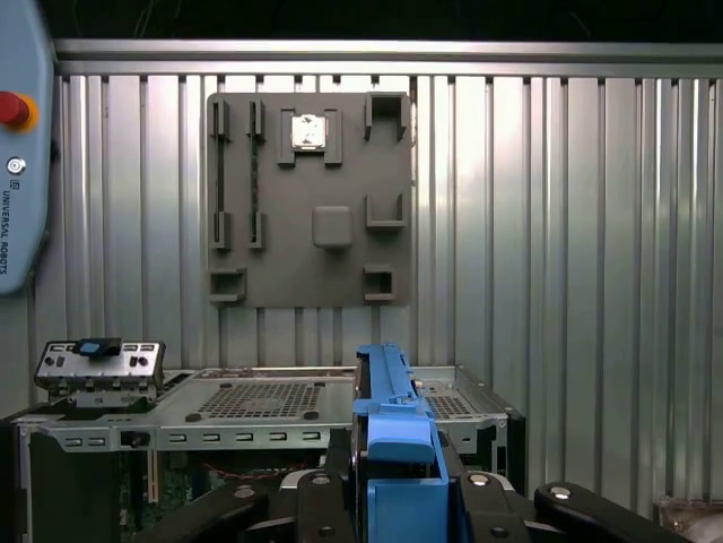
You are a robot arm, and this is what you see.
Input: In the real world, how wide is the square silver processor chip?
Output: around 3.3 centimetres
